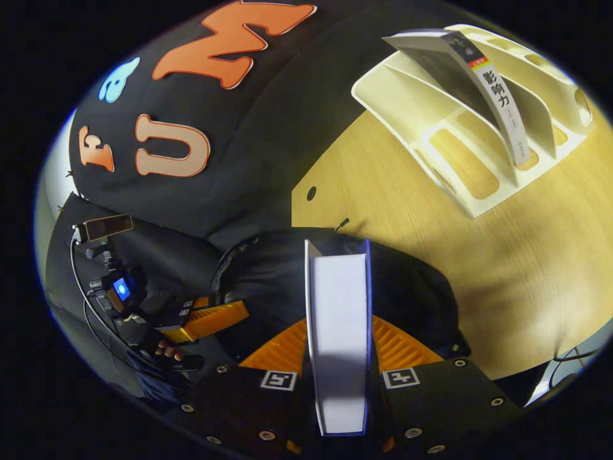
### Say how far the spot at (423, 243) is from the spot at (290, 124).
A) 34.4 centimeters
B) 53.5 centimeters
B

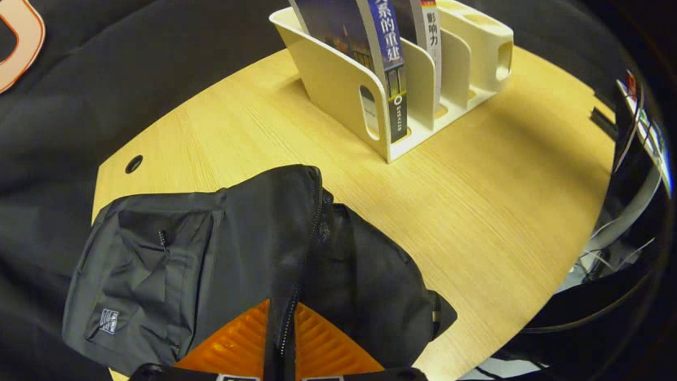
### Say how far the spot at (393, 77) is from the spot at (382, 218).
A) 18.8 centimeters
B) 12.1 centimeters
A

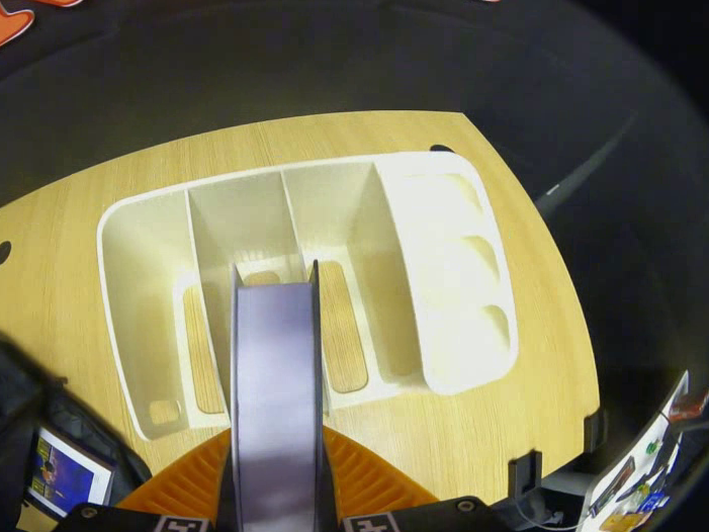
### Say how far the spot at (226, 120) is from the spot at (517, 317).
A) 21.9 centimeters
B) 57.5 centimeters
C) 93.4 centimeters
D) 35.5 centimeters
B

